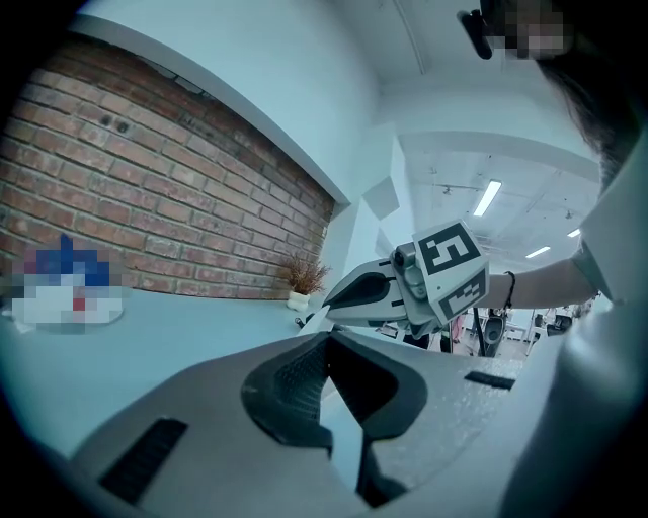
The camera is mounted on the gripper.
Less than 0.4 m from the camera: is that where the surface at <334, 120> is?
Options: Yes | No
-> No
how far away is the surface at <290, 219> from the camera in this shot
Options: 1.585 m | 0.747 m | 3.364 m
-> 0.747 m
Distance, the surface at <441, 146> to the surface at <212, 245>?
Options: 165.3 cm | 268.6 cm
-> 165.3 cm
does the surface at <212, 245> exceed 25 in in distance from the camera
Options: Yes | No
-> No
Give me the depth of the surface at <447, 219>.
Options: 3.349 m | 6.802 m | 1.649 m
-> 3.349 m
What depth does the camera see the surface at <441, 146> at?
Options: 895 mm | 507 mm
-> 895 mm
